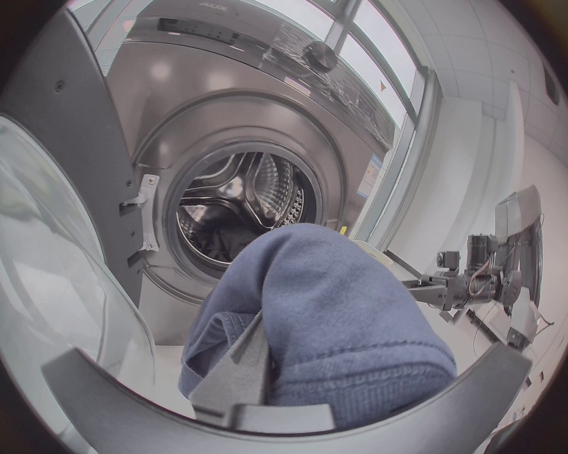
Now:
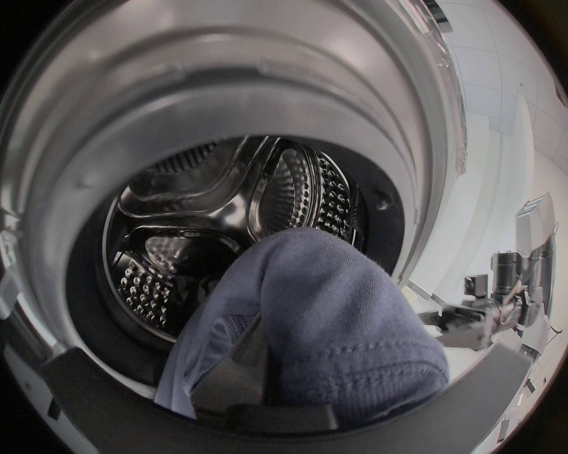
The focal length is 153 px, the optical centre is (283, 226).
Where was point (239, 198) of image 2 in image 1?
[238, 179]
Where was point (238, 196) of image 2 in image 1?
[237, 177]
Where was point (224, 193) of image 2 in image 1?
[228, 175]
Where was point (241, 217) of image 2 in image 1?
[240, 192]
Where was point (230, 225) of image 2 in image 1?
[233, 196]
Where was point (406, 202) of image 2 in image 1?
[297, 167]
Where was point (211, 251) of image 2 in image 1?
[220, 215]
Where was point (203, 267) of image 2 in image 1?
[214, 228]
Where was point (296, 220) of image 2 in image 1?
[279, 194]
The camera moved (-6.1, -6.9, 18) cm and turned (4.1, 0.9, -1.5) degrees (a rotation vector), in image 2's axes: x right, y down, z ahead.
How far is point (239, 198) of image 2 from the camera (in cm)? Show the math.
Match in image 1: (238, 179)
Lens distortion: small
Corrected for the turn = (238, 179) rotated by (-4.1, -0.9, 1.5) degrees = (237, 189)
Disparity in y = 189 - 198 = -9 px, too small to triangulate
Estimated depth ≈ 32.0 cm
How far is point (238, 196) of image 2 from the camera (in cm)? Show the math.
Match in image 1: (237, 177)
Lens distortion: small
Corrected for the turn = (237, 177) rotated by (-4.1, -0.9, 1.5) degrees = (236, 187)
Disparity in y = 187 - 196 = -9 px, too small to triangulate
Estimated depth ≈ 31.6 cm
